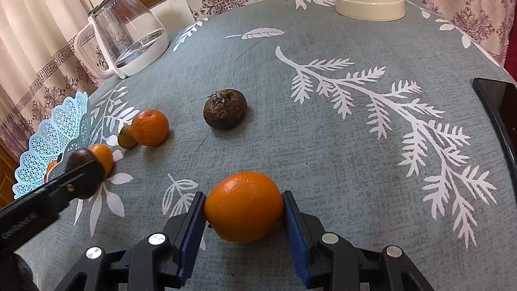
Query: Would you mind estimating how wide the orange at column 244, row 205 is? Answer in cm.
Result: 3.8 cm
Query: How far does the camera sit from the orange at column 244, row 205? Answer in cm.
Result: 10.0 cm
